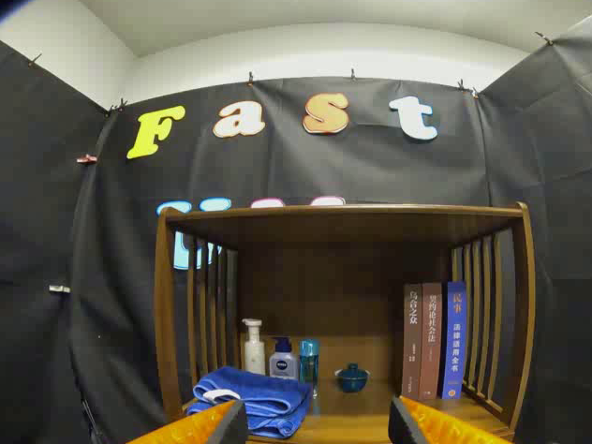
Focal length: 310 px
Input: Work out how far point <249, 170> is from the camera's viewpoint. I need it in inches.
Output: Approx. 49.5 inches
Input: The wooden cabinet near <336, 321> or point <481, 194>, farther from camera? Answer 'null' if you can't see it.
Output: Point <481, 194>
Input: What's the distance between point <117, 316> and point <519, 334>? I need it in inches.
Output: Approx. 53.2 inches
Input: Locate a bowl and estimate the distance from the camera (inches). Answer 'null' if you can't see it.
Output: <352, 378>, 21.2 inches
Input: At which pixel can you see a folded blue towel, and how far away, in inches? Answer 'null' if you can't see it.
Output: <258, 400>, 15.4 inches
